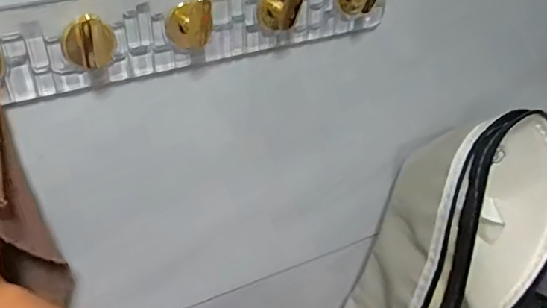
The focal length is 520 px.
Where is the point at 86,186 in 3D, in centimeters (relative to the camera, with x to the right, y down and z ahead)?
(-12.7, 2.1, 34.9)

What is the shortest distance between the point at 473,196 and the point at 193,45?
0.807 ft

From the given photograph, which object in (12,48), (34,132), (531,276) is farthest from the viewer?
(531,276)

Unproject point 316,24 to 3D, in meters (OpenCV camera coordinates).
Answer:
(0.030, -0.090, 0.359)

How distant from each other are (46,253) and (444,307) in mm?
333

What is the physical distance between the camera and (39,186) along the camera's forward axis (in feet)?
1.060

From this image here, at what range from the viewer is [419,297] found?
453 mm

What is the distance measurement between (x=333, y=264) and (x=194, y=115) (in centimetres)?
23.1

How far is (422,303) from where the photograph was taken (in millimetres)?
451

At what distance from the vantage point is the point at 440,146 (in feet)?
1.462

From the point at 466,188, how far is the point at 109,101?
0.275 m

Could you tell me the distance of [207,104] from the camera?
14.42 inches

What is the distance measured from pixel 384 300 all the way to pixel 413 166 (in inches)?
5.44

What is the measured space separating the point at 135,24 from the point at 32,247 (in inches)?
5.65

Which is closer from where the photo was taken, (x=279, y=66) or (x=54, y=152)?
(x=54, y=152)

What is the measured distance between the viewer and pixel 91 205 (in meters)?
0.359

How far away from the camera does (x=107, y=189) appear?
36.1cm

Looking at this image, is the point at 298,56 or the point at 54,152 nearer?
the point at 54,152

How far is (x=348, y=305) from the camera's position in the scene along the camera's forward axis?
545mm

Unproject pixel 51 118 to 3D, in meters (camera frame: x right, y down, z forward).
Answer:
(-0.134, -0.022, 0.307)

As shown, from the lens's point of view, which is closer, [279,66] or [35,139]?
[35,139]

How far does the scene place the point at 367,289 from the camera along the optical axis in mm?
529

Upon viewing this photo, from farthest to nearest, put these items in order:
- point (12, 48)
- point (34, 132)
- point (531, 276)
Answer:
point (531, 276) → point (34, 132) → point (12, 48)
